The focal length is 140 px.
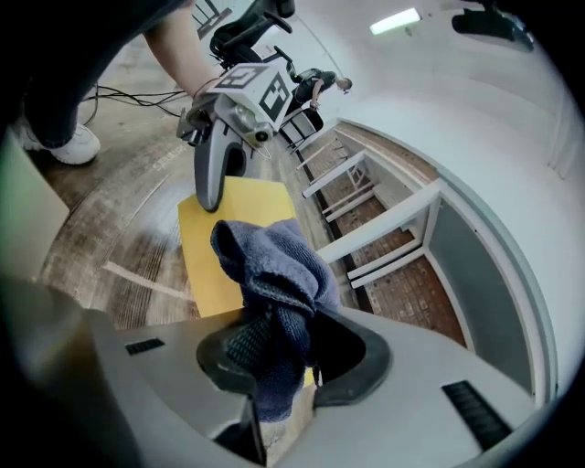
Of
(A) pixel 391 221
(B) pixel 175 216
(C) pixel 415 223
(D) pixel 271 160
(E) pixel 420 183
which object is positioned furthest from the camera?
(D) pixel 271 160

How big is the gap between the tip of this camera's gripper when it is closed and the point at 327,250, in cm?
55.4

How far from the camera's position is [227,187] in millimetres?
153

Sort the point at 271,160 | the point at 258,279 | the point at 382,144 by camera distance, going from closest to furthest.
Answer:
the point at 258,279 < the point at 271,160 < the point at 382,144

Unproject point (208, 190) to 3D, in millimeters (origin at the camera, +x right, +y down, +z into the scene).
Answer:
(-93, -47, 130)

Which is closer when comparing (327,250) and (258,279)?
(258,279)

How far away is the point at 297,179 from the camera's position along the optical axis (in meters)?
1.525

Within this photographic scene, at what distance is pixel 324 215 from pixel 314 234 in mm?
780

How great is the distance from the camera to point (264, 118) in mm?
147

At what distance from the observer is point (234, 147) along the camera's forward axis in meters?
0.148

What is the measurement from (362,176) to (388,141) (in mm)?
1062

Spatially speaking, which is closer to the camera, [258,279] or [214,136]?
[258,279]

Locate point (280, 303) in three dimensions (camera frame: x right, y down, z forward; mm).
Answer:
(-10, 45, 84)

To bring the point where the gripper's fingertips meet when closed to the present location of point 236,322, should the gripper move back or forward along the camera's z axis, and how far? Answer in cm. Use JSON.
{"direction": "back", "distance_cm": 4.0}

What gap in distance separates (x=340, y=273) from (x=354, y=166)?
1069 mm

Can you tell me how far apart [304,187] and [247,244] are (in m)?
1.647

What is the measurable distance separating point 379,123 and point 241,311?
9.660 ft

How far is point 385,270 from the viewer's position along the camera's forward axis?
1022 mm

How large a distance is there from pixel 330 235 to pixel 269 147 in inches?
43.99

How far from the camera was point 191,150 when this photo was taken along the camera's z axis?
1.212 feet

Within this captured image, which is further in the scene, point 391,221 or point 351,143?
point 351,143

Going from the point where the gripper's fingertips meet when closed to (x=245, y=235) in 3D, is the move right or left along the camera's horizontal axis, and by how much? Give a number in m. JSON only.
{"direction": "left", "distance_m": 0.031}

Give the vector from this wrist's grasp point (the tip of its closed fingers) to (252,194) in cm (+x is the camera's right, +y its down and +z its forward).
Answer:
(-5.0, -10.6, 6.7)

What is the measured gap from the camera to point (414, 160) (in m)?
1.269

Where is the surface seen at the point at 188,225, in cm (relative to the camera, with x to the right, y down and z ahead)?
(-14.2, -1.2, 15.7)

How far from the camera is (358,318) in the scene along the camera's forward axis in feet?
0.232

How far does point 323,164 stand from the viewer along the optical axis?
2198mm
